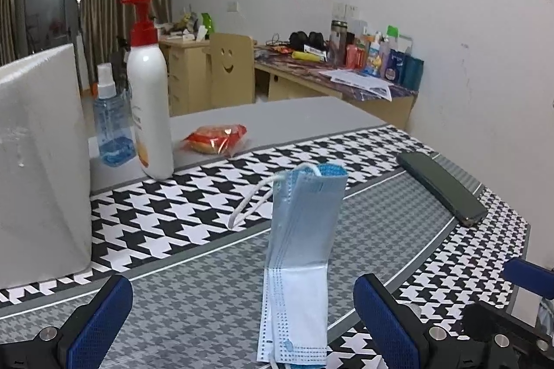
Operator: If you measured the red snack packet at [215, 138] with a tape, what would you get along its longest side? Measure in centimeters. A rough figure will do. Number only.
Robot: 8
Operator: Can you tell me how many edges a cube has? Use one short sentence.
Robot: A cube has twelve edges.
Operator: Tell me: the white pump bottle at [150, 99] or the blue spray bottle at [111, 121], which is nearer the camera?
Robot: white pump bottle
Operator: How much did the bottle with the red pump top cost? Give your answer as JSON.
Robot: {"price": null, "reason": "can't tell from the photo"}
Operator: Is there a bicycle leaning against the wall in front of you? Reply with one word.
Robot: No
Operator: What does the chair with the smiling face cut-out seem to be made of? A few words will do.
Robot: Light-coloured wood
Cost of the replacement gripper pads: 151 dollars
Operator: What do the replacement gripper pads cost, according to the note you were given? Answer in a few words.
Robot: 151 dollars
